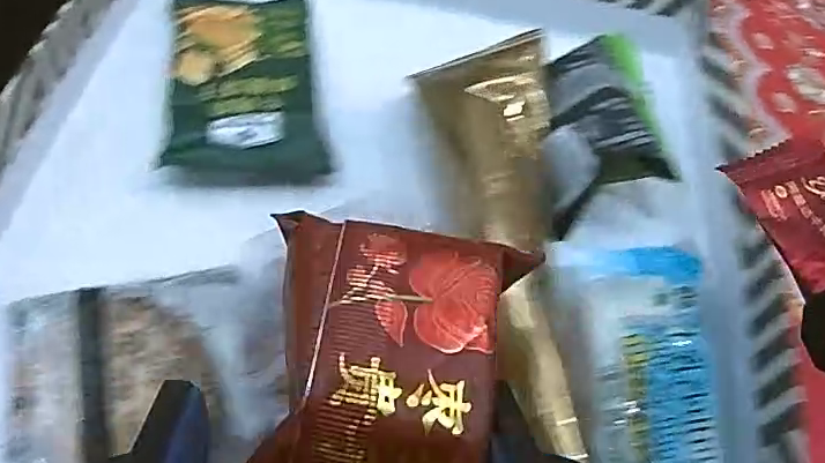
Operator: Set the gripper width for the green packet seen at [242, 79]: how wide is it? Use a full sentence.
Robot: The green packet seen at [242, 79] has a width of 1.9 inches.
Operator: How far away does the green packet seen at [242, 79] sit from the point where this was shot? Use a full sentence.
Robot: Seen from the camera, the green packet seen at [242, 79] lies at a depth of 9.1 inches.
